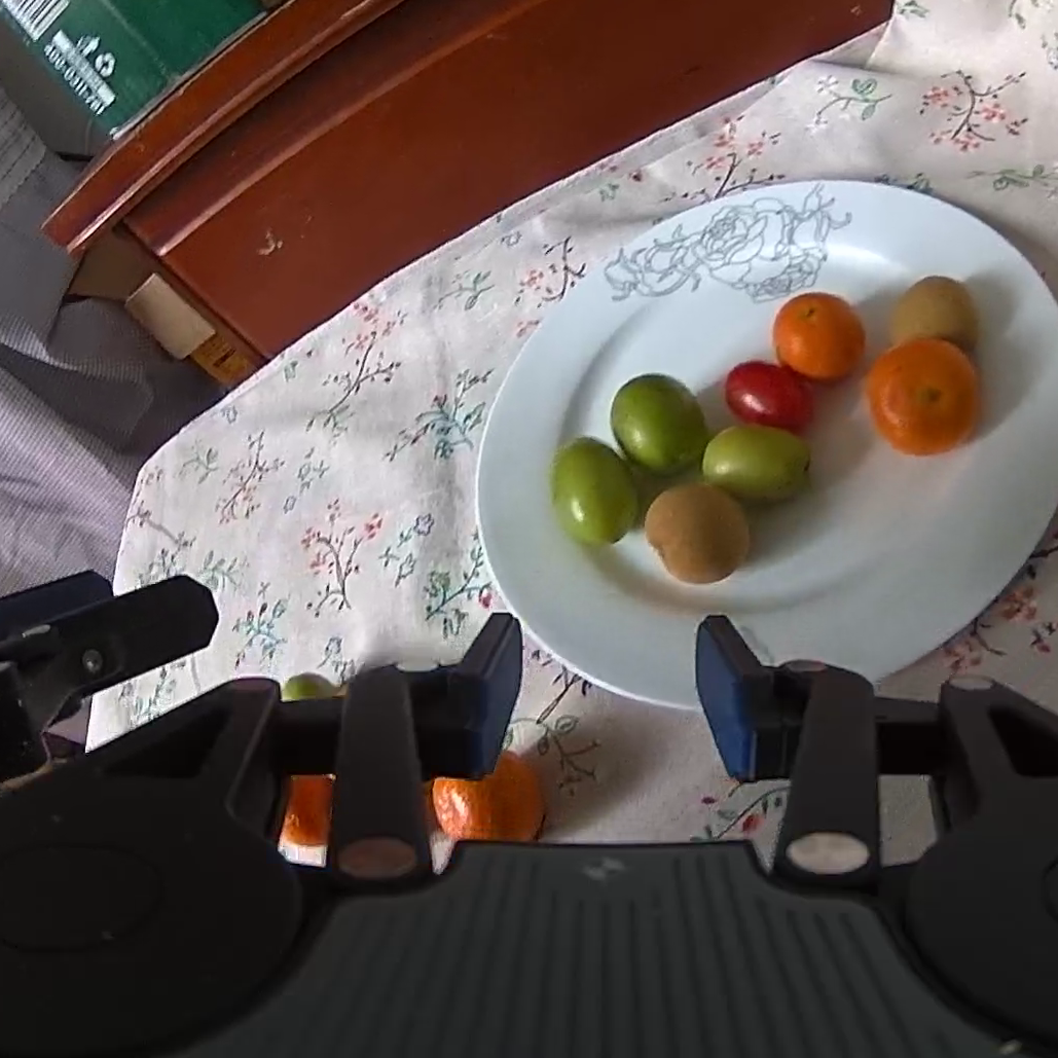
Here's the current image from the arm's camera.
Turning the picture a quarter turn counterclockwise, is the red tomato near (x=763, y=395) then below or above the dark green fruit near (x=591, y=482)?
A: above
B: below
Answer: A
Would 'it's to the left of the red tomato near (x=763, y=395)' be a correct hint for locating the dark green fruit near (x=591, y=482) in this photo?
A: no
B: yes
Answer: B
